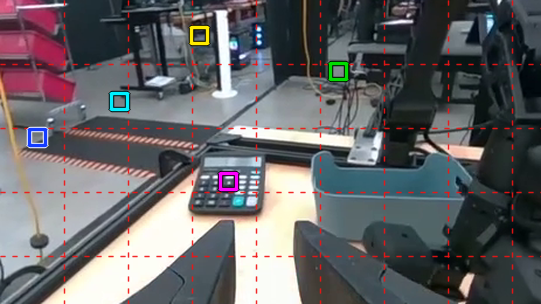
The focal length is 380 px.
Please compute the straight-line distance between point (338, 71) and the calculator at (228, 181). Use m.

4.7

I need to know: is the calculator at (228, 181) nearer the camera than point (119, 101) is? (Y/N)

Y

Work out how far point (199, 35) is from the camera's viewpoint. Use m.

5.3

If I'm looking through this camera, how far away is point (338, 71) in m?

5.1

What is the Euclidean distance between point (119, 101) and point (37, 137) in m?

1.2

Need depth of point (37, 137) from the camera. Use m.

3.5

